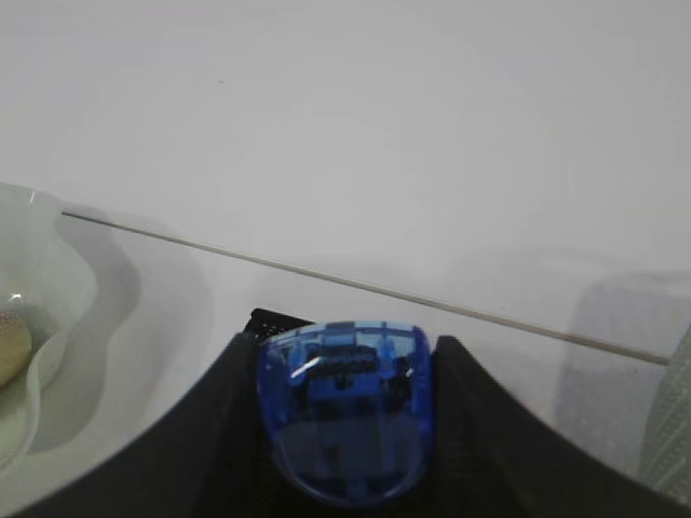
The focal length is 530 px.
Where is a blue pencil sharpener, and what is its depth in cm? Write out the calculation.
Pixel: (343, 387)
Endpoints: (263, 421), (432, 408)
Span in the image = √((432 − 263)² + (421 − 408)²) = 169 px
Real span ≈ 3.4 cm
Depth = focal length × real span ÷ span in the image = 530 × 3.4 ÷ 169 = 10.7 cm
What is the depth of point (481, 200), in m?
0.341
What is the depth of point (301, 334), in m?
0.113
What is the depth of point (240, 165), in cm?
38.0
